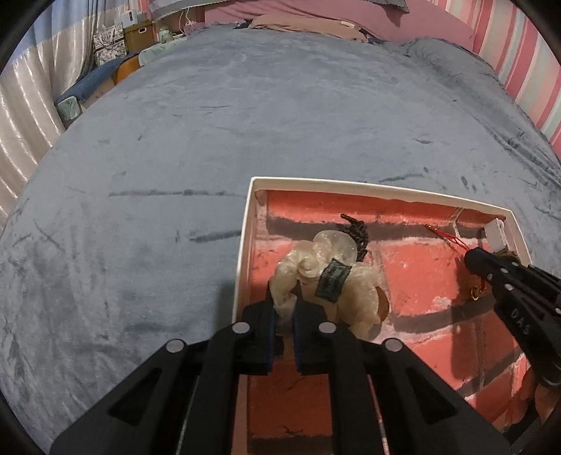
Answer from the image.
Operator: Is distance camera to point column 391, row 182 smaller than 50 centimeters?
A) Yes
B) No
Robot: A)
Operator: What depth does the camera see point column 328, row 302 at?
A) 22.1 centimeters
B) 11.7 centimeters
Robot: B)
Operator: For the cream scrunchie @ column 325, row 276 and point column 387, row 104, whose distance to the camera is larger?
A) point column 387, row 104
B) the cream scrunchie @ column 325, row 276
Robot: A)
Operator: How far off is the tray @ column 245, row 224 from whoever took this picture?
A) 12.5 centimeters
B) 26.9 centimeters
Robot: A)
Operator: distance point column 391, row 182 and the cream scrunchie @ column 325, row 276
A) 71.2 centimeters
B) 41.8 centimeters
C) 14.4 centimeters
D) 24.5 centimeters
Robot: C)
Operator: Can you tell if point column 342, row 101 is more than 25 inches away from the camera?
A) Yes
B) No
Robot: B)
